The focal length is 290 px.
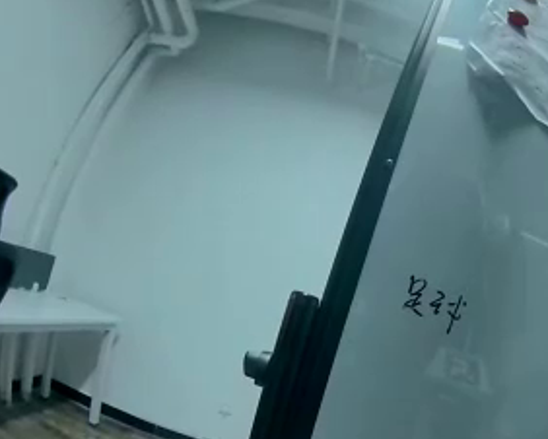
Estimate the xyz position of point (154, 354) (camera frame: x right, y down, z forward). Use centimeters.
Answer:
(-83.1, 82.4, 185.9)

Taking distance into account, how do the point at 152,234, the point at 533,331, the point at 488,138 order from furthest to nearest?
the point at 152,234 → the point at 488,138 → the point at 533,331

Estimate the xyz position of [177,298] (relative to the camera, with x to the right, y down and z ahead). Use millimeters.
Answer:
(-637, 478, 1937)

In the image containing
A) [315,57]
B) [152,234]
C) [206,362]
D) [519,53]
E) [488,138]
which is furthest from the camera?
[315,57]

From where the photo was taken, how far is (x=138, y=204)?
215.0cm

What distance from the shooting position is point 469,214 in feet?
0.636

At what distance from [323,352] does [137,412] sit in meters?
2.216

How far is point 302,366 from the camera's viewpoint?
174 mm

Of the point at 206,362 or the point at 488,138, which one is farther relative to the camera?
the point at 206,362

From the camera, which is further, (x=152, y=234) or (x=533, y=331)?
(x=152, y=234)

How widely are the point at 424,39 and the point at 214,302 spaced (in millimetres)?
1857

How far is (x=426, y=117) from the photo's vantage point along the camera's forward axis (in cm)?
22.5

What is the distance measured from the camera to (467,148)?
0.212m

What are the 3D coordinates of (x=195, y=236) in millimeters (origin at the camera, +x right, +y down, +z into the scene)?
(-514, 97, 2035)

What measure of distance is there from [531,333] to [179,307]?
199.8 centimetres

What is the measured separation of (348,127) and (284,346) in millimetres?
2180

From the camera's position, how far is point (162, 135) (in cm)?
229.3

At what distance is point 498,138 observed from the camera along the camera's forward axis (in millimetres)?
212

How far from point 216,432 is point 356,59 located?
2950 mm

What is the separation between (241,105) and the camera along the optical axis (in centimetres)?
229.0

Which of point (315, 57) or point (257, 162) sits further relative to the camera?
point (315, 57)

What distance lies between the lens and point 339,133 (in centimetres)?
214.3

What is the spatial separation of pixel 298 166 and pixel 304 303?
1.962 meters
